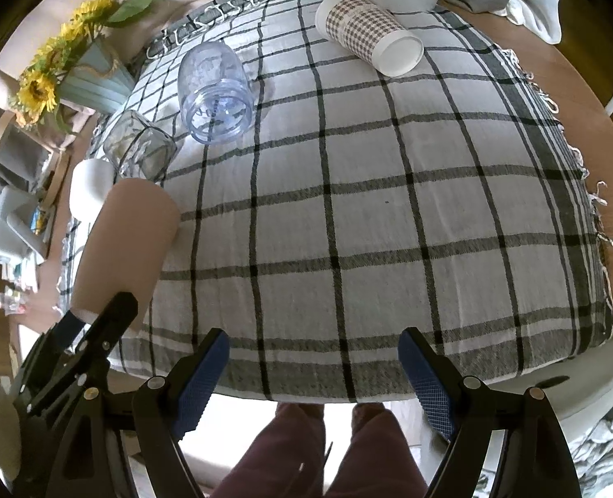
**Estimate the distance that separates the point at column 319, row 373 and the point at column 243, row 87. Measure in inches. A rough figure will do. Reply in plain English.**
9 in or so.

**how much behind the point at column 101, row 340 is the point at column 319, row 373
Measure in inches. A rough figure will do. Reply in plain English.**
Estimated 2 in.

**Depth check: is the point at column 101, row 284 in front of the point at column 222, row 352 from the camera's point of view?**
Nope.

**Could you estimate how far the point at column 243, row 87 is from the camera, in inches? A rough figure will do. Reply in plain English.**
Maybe 7 in.

